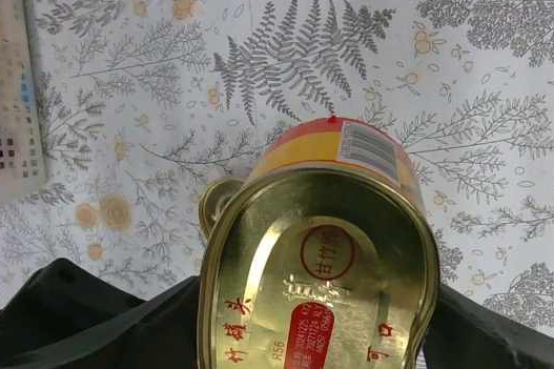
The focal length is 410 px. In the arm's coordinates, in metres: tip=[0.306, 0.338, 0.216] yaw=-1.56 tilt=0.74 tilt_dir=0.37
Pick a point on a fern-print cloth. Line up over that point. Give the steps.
Fern-print cloth: pixel (505, 79)
Where the gripper would land: (309, 283)
Offset right in the image ≈ 0.083 m
Offset up in the image ≈ 0.099 m
Image right, in the arm's axes = (cos(yaw), sin(yaw)) = (cos(-1.56), sin(-1.56)) = (0.011, -1.000)
Image up, in the arm's axes = (-sin(yaw), cos(yaw)) = (1.000, 0.011)
Move = offset right × image right + offset up × image up = 0.083 × (0.011, -1.000) + 0.099 × (1.000, 0.011) = (0.100, -0.082) m
Goal = tip + move = (0.306, 0.338) + (0.100, -0.082) = (0.406, 0.256) m
Distance to move = √(0.100² + (-0.082)²) = 0.129 m
Lined up to begin with (within 0.02 m)? 0.129 ≥ 0.02, so no
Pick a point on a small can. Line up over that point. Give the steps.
Small can: pixel (321, 273)
Where the gripper would land: (309, 283)
Offset right in the image ≈ 0.010 m
Offset up in the image ≈ 0.010 m
Image right, in the arm's axes = (cos(yaw), sin(yaw)) = (cos(-1.56), sin(-1.56)) = (0.011, -1.000)
Image up, in the arm's axes = (-sin(yaw), cos(yaw)) = (1.000, 0.011)
Move = offset right × image right + offset up × image up = 0.010 × (0.011, -1.000) + 0.010 × (1.000, 0.011) = (0.010, -0.010) m
Goal = tip + move = (0.306, 0.338) + (0.010, -0.010) = (0.316, 0.328) m
Distance to move = √(0.010² + (-0.010)²) = 0.014 m
Lined up to begin with (within 0.02 m)? 0.014 < 0.02, so yes
